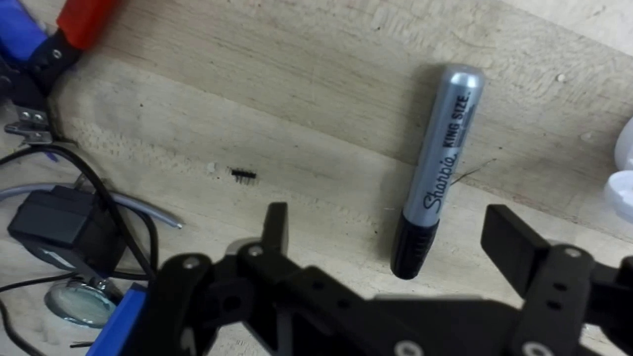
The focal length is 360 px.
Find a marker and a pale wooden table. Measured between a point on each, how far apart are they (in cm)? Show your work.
Marker: at (437, 158), depth ≈ 18.8 cm
Pale wooden table: at (296, 88), depth ≈ 19.4 cm
Offset across the image ≈ 8.3 cm
Depth offset = 19.4 − 18.8 = 0.6 cm
Distance = √(offset across the image² + depth offset²) = √(8.3² + 0.6²) = 8.3 cm
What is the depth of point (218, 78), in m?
0.195
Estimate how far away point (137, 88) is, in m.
0.203
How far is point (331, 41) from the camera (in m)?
0.179
